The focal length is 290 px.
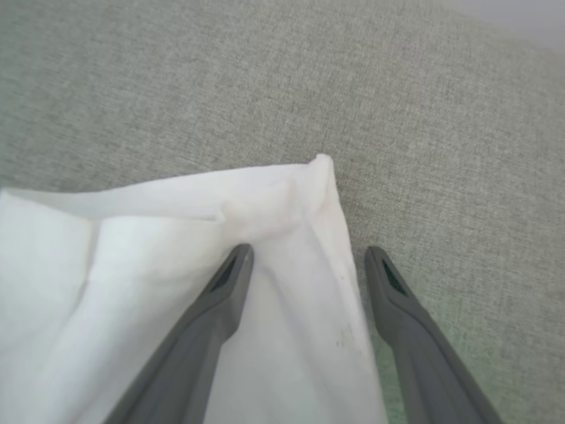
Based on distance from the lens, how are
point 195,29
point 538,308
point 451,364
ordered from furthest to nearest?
1. point 195,29
2. point 538,308
3. point 451,364

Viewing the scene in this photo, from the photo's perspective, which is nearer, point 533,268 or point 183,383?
point 183,383

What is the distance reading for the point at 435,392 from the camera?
0.06 m

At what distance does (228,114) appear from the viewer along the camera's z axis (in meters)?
0.12

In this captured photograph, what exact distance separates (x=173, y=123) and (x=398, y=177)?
93mm

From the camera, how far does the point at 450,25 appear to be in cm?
13.6

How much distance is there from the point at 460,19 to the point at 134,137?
0.542 feet

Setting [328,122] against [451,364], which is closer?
[451,364]

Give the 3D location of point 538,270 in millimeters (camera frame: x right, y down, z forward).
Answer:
(107, 25, 110)

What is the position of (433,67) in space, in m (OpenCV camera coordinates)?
(0.071, -0.068, 0.129)

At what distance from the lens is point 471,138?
12.1 cm

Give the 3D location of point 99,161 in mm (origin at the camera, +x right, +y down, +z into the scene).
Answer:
(-69, -19, 116)

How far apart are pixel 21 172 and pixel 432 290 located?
0.16 m

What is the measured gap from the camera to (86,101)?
0.12m

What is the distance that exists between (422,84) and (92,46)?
0.14 meters

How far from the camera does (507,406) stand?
101 millimetres

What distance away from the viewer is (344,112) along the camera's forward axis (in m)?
0.12

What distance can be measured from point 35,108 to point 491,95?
19.8cm

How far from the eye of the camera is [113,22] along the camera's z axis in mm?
130

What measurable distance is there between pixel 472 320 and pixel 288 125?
0.351 feet

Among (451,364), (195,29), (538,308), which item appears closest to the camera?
(451,364)

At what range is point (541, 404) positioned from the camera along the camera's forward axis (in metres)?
0.10

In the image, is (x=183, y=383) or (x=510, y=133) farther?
(x=510, y=133)
